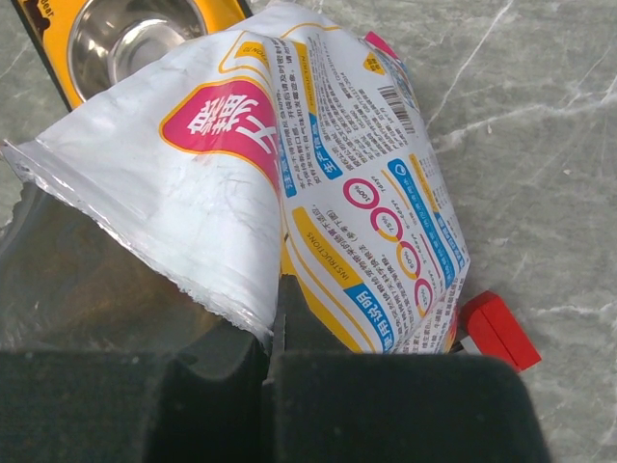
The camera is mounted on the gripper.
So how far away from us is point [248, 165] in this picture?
~137 millimeters

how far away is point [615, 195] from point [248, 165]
~378 millimeters

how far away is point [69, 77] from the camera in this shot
~389 millimeters

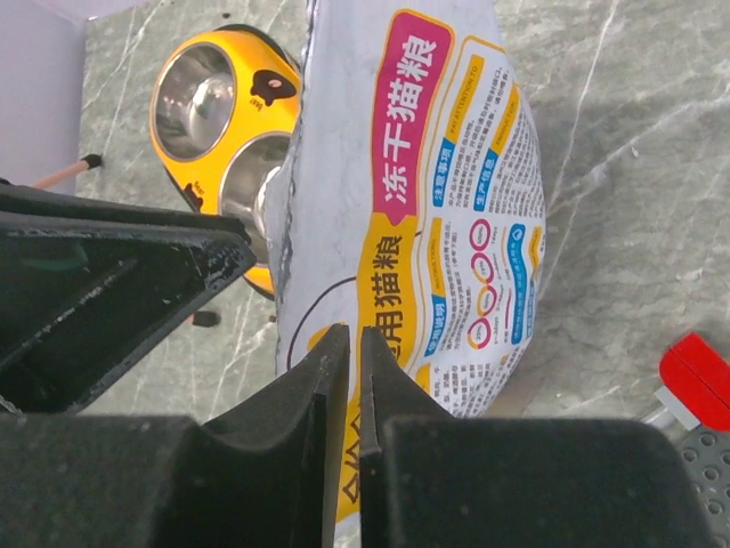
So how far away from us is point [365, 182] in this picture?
~202 millimeters

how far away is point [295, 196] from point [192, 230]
~40 millimeters

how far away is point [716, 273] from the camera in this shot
~352 millimeters

